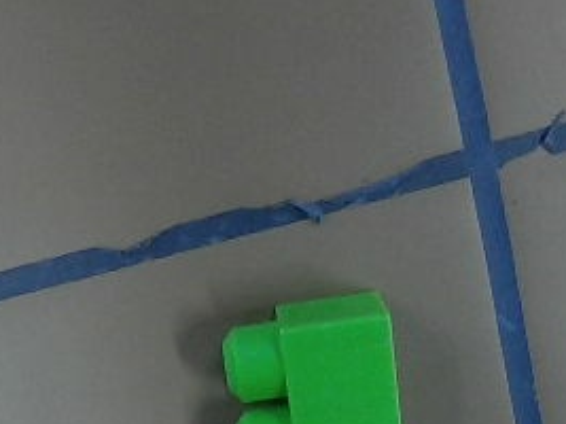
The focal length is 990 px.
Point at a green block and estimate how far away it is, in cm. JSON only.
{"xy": [321, 363], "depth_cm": 33.0}
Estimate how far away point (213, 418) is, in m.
0.371
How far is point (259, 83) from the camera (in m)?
0.333
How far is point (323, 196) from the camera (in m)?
0.346
